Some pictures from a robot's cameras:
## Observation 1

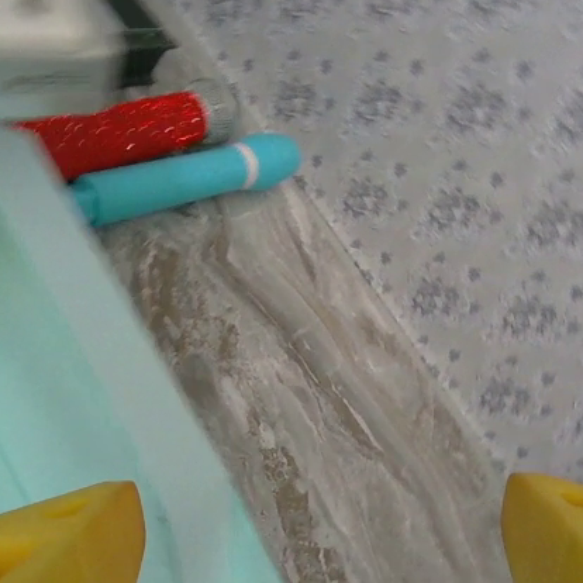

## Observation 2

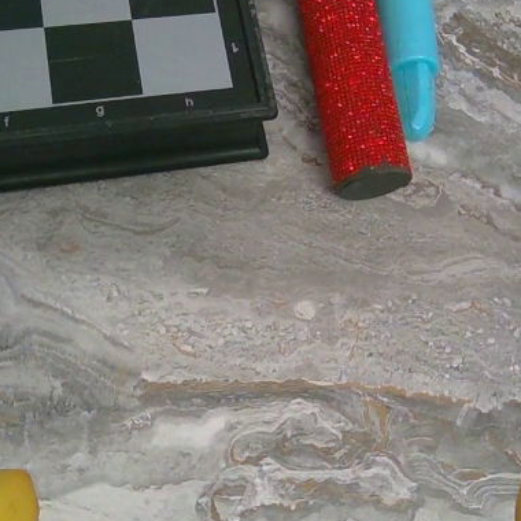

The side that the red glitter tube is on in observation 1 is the left.
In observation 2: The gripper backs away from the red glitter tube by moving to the left.
